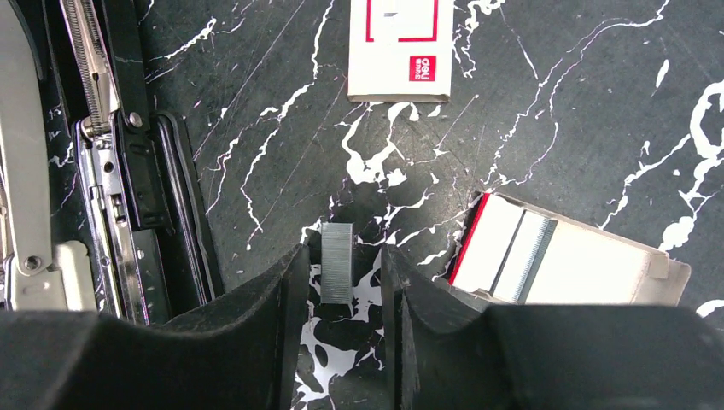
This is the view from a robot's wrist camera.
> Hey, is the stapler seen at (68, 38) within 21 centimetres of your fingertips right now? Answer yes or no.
Yes
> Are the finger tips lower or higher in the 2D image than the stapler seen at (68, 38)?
The finger tips are lower in the 2D image.
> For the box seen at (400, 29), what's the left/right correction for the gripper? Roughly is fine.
It comes to 2 centimetres to the right.
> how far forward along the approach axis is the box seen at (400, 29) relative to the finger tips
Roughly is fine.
It's 6 centimetres.
